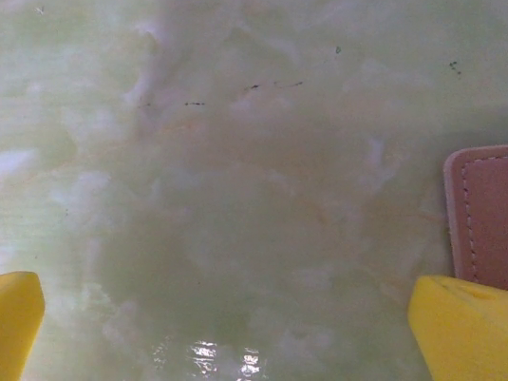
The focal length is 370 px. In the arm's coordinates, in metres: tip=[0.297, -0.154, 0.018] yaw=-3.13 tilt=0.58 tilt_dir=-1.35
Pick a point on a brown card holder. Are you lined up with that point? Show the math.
Brown card holder: pixel (484, 177)
Where the gripper would land: (229, 263)
Offset right in the picture: about 0.062 m
Offset up in the picture: about 0.024 m
Picture right, in the arm's axes = (cos(yaw), sin(yaw)) = (cos(-3.13), sin(-3.13)) = (-1.000, -0.012)
Picture up, in the arm's axes = (-sin(yaw), cos(yaw)) = (0.012, -1.000)
Move = offset right * picture right + offset up * picture up = 0.062 * (-1.000, -0.012) + 0.024 * (0.012, -1.000) = (-0.062, -0.025) m
Goal = tip + move = (0.297, -0.154) + (-0.062, -0.025) = (0.235, -0.179) m
Length of the move = sqrt((-0.062)^2 + (-0.025)^2) = 0.067 m
Lined up (within 0.02 m)? 0.067 >= 0.02, so no
